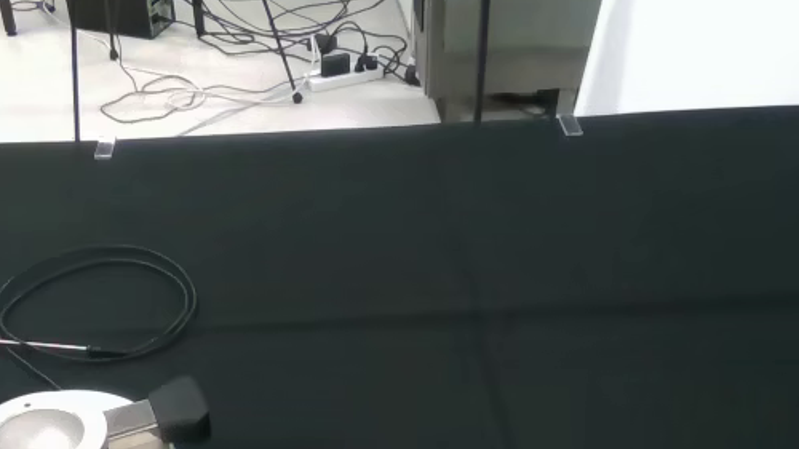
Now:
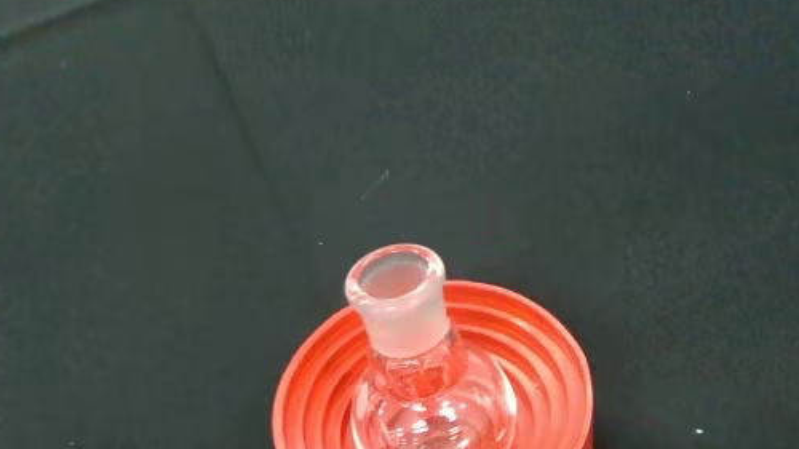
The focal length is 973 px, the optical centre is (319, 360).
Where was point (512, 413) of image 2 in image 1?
out of view
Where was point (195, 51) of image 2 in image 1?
[487, 368]
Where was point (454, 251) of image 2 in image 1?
out of view
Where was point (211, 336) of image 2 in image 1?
out of view
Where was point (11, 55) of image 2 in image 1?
[366, 331]
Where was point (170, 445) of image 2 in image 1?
out of view
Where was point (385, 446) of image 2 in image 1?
out of view
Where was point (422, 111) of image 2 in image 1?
out of view
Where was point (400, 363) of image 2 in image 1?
out of view
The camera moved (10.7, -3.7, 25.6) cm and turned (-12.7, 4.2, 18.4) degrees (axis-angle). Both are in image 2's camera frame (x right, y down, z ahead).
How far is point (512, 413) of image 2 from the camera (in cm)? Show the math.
Match in image 1: out of view, so can't triangulate
Depth ~ 28.3 cm
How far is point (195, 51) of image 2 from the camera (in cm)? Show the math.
Match in image 1: (487, 368)
Lens distortion: small
Corrected for the turn = (487, 368) rotated by (12.7, -4.2, -18.4) degrees = (378, 110)
Shift in x = 378 - 195 = 183 px
Pixels from centre = 378 - 319 = 59 px
Depth = (focal length * move right - pixels from centre * move ahead) / shift = (973 * 10.7 - 59 * 25.6) / 183 = (10411.1 - 1510.4) / 183 = 8900.7 / 183 = 48.6 cm
